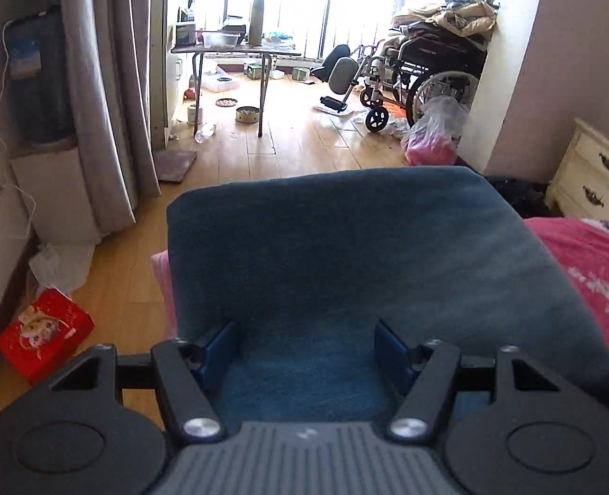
What depth would a depth sensor at the camera report for the surface at (257, 173)?
approximately 1.49 meters
Which one's nearer, the surface at (51, 130) or the surface at (438, 145)?
the surface at (51, 130)
Give me the range from the camera to the surface at (201, 43).
approximately 1.35 meters
Is the distance from the camera to the surface at (165, 161) smaller than the distance from the camera to the surface at (148, 266)?
no
Tell me the distance from the viewpoint to the surface at (60, 302).
approximately 0.76 meters
